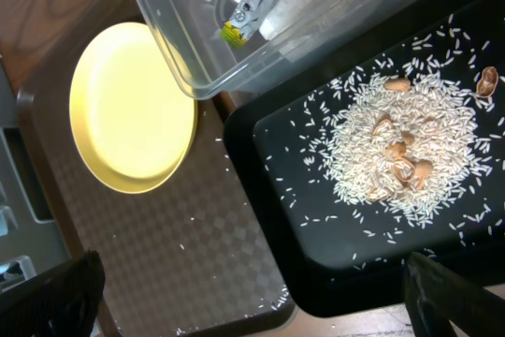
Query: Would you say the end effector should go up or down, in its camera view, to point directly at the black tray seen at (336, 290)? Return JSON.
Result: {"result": "down"}
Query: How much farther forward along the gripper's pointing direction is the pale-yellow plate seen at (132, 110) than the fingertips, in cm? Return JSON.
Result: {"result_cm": 27.4}
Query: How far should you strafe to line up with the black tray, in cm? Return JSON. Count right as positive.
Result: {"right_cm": 7.7}
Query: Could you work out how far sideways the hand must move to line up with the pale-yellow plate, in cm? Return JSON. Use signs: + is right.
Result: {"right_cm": -13.7}
